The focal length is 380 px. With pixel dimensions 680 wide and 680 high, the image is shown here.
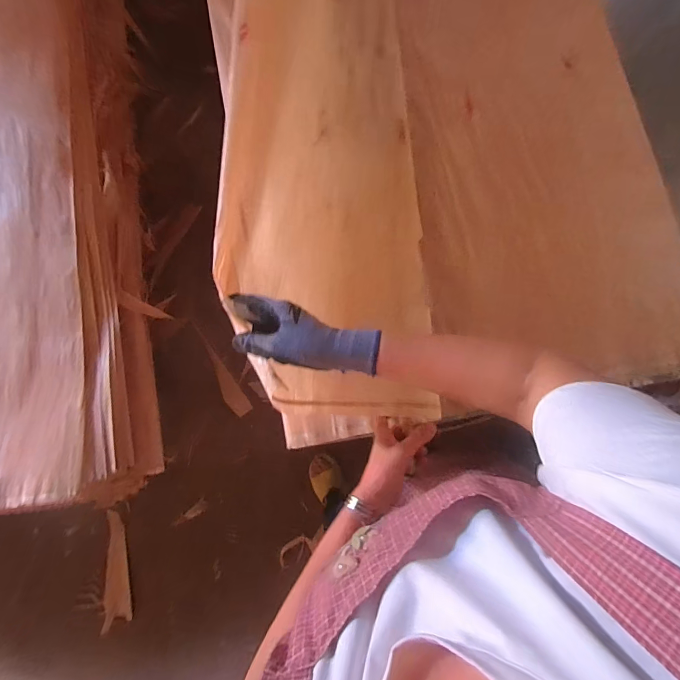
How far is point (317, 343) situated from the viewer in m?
0.415

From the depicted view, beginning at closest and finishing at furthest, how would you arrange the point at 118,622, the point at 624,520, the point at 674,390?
1. the point at 624,520
2. the point at 674,390
3. the point at 118,622

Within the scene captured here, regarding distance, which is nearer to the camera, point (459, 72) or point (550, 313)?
point (550, 313)

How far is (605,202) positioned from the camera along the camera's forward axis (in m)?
0.622

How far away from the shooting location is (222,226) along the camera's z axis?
1.543 ft

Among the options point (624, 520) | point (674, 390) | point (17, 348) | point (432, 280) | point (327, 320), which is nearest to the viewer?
point (624, 520)

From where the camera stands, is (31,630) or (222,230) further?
(31,630)

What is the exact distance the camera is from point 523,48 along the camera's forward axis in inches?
27.51

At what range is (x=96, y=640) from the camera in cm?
129.9

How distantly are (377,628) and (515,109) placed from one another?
781 mm

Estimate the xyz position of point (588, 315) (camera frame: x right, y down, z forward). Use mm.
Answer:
(402, -41, 620)

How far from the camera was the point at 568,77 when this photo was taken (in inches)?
26.57

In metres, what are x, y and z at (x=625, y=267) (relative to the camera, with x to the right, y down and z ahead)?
(0.461, -0.117, 0.617)

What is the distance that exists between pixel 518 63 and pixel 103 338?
3.514ft

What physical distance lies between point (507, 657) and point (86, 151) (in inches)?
50.47

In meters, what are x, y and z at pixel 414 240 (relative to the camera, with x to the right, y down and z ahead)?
(0.118, -0.157, 0.604)

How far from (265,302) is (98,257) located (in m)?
0.776

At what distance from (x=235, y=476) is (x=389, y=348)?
99.1cm

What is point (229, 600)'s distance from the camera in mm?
1294

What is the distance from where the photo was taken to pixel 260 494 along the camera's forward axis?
1341 millimetres

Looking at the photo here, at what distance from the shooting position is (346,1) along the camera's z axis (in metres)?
0.654

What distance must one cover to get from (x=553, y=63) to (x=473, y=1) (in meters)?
0.193

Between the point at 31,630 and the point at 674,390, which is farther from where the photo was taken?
the point at 31,630
